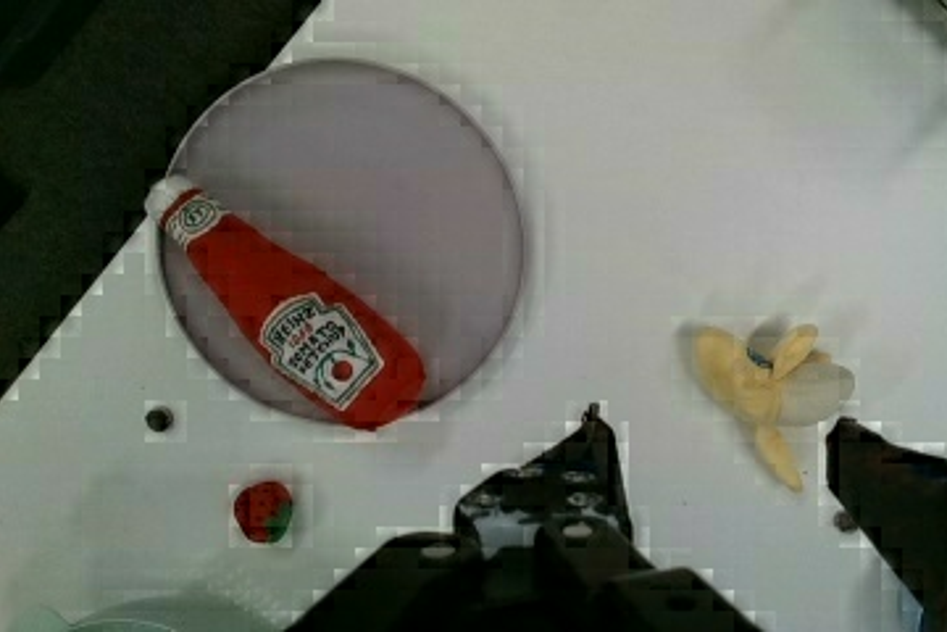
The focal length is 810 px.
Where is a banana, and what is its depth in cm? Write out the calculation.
Position in the image: (766, 385)
Opposite edges: (736, 417), (818, 351)
Apparent span = √((818 - 736)² + (417 - 351)²) = 105 px
Physical span ≈ 7.4 cm
Depth = focal length × physical span / apparent span = 810 × 7.4 / 105 = 57.1 cm
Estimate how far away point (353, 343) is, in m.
0.513
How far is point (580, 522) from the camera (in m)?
0.112
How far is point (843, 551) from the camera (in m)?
0.580
